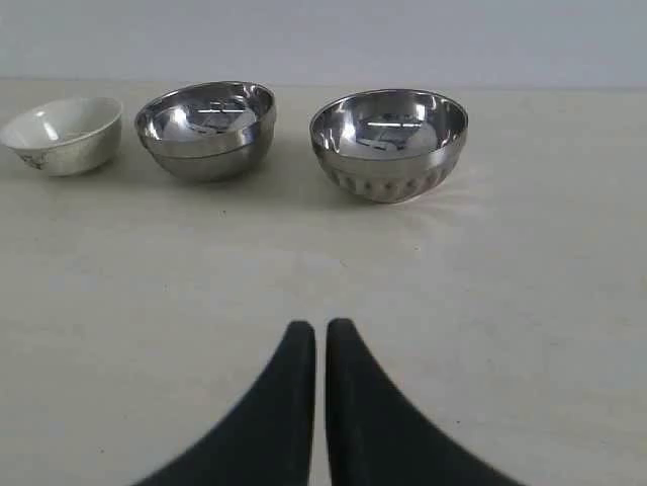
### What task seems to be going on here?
The task isn't clear, as the gripper is holding nothing visible, but it may involve handling the bowls on the table.

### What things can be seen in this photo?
Two shiny metal bowls, a white bowl, a pale tabletop and the dark gripper fingers are in view.

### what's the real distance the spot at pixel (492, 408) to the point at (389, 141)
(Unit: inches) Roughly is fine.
about 10 in

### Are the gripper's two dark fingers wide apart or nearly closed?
They are nearly closed, with only a narrow gap between them.

